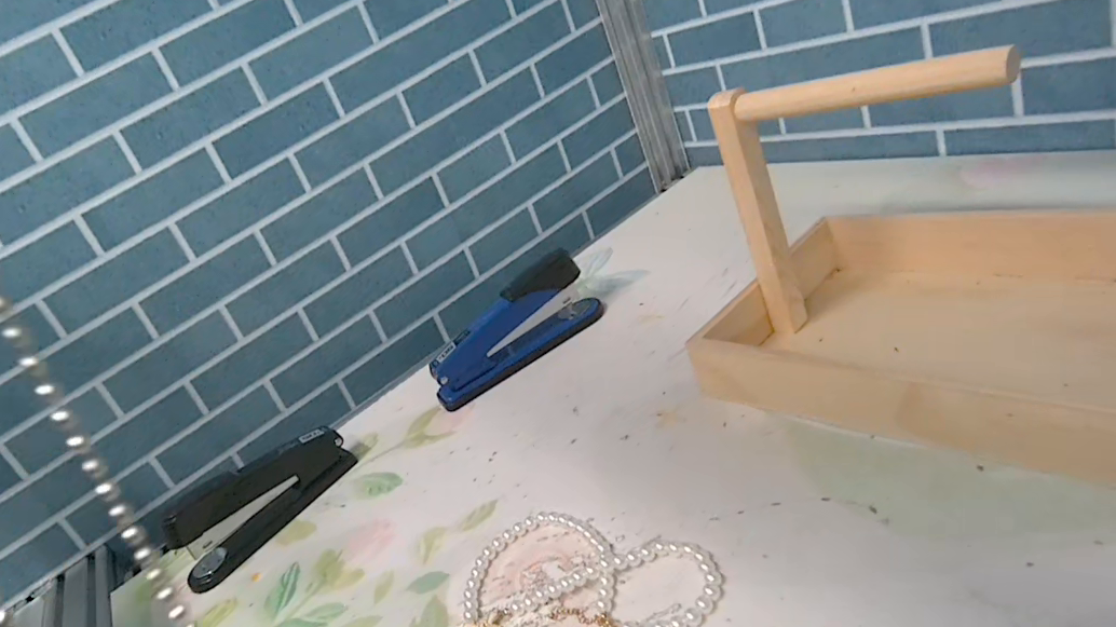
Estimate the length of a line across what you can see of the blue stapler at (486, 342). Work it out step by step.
Physical span ≈ 13.4 cm
Opposite edges: (434, 377), (570, 288)
Span in the image = √((570 − 434)² + (377 − 288)²) = 163 px
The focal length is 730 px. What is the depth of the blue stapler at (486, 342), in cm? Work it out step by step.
Depth = focal length × physical span ÷ span in the image = 730 × 13.4 ÷ 163 = 60.0 cm
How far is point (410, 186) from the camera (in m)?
0.756
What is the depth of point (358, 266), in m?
0.749
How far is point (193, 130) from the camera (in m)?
0.654
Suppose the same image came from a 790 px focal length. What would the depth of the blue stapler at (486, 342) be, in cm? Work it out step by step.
Depth = focal length × physical span ÷ span in the image = 790 × 13.4 ÷ 163 = 64.9 cm
